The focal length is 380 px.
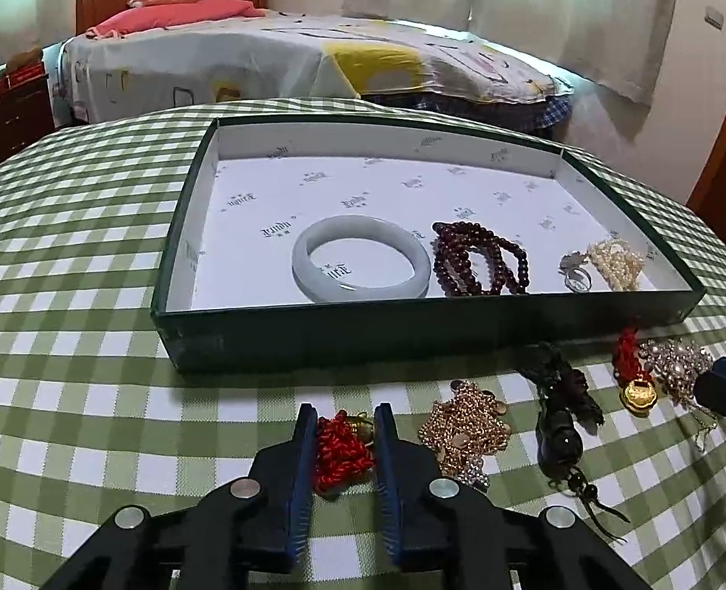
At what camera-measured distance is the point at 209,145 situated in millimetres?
231

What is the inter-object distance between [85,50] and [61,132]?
1257mm

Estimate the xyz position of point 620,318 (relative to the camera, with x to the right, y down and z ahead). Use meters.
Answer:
(0.144, 0.010, 0.176)

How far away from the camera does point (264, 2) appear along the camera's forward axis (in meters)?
2.118

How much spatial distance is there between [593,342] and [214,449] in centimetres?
19.4

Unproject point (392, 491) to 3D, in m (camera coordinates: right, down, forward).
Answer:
(0.007, 0.044, 0.078)

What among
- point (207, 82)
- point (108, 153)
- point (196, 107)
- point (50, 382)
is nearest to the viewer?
point (50, 382)

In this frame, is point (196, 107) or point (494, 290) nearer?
point (494, 290)

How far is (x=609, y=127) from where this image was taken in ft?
4.343

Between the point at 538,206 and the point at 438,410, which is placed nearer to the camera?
the point at 438,410

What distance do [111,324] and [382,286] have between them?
132mm

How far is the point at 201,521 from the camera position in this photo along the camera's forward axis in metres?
0.060

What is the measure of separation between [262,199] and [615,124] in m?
1.755

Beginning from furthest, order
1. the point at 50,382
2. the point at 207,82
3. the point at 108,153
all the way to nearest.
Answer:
the point at 207,82
the point at 108,153
the point at 50,382

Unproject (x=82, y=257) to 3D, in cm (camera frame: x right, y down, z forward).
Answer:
(-16.2, -2.5, 17.7)

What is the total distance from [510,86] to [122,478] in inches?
48.23

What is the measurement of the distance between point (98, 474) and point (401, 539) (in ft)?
0.353

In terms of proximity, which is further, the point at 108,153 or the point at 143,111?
the point at 143,111

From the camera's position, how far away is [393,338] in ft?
0.468

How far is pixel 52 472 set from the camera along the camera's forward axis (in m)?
0.092

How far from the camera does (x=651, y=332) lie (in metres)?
0.199

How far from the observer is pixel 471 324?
14.6 cm

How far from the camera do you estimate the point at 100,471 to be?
99 millimetres
